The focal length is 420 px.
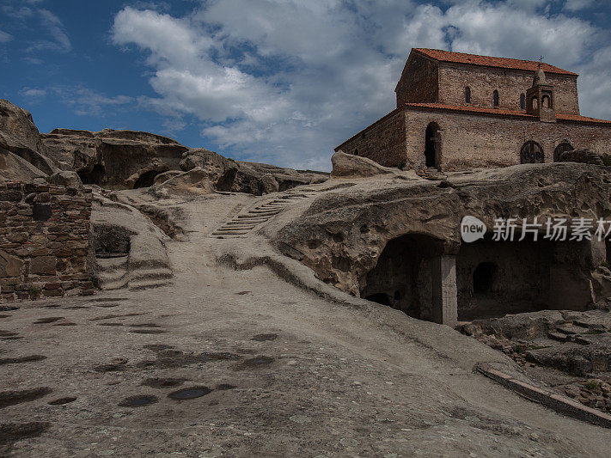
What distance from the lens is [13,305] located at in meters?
6.32

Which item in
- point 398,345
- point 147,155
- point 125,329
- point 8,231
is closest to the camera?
point 125,329

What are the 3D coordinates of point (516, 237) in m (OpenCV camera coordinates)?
(7.17, 0.29, 14.31)

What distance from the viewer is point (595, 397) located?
6485mm

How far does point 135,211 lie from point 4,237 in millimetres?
5034

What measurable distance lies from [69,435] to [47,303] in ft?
16.9

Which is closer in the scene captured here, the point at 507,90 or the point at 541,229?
the point at 541,229

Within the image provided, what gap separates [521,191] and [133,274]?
1086 centimetres

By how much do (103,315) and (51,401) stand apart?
120 inches

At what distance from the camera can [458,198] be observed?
11.8m

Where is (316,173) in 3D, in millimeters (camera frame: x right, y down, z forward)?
(819, -4078, 30887)

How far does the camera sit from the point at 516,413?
163 inches

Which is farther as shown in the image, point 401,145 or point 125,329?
point 401,145

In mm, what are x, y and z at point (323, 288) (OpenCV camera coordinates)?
(311, 1021, 7272)

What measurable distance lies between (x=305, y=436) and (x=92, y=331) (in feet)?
10.4

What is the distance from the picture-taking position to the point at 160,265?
328 inches

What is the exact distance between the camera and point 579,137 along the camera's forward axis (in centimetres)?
2746

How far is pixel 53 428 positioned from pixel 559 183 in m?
14.2

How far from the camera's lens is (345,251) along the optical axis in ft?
33.3

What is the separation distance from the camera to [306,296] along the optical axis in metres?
7.07

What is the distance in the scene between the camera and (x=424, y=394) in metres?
3.45

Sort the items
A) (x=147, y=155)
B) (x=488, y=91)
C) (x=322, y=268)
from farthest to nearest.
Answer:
1. (x=488, y=91)
2. (x=147, y=155)
3. (x=322, y=268)

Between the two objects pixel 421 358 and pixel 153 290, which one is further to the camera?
pixel 153 290
